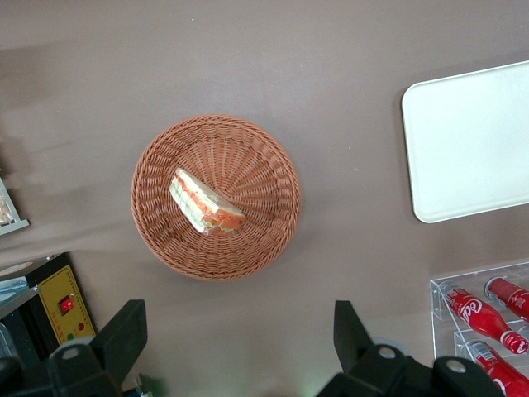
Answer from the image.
Operator: For alignment with the reddish-brown wicker basket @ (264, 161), how should the TCP move sideways and vertically in the tool frame in centimeters?
Robot: Adjust 1.1 cm to the right and 5.6 cm up.
Operator: On which side, left or right, of the fingers is the sandwich?
Robot: Should be left.
Operator: If the end effector travels 50 cm straight along where it's pointed, does it stop short of the sandwich? (yes/no)
Robot: No.
Operator: Camera distance of the reddish-brown wicker basket in centimeters?
Robot: Roughly 58.4 cm.
